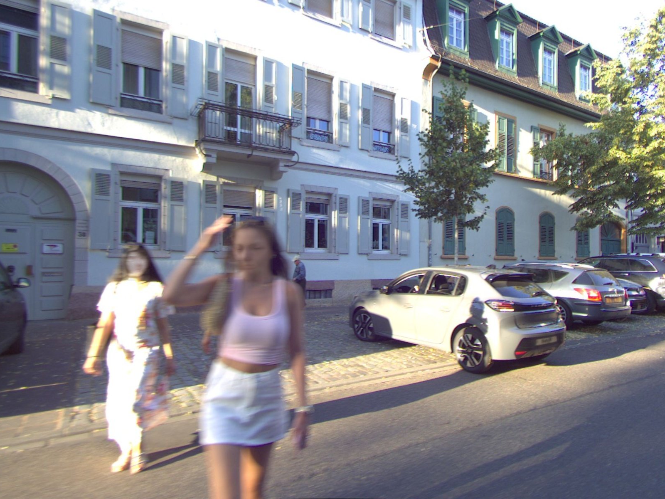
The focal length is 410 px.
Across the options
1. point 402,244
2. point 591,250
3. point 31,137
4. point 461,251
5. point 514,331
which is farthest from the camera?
point 591,250

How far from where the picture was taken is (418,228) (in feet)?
51.2

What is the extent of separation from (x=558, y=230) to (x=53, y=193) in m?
21.0

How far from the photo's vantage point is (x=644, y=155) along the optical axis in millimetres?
15525

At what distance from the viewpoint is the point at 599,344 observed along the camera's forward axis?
24.2 ft

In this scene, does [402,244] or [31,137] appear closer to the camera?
[31,137]

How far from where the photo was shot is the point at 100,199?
10.2m

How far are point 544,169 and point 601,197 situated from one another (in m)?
3.63

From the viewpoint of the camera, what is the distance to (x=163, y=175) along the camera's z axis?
1096 centimetres

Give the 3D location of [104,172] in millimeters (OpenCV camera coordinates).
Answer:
(-5674, -1830, 10271)

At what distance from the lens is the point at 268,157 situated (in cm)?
1217

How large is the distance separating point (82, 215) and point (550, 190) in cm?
1763

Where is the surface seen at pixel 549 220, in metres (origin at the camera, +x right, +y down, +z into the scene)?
(10.64, -1.37, 19.96)

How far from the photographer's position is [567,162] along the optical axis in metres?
17.0

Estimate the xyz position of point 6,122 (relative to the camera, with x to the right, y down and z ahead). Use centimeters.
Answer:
(-730, -272, 928)

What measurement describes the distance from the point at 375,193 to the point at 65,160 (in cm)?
920

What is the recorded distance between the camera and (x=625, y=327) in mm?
9402

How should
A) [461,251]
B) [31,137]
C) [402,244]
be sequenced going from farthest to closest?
[461,251] > [402,244] > [31,137]

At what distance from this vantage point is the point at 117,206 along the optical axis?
10674 millimetres

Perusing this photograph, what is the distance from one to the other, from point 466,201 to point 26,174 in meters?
10.2

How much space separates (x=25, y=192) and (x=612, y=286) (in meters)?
13.7

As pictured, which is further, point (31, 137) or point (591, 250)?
point (591, 250)

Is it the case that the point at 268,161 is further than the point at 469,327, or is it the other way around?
the point at 268,161
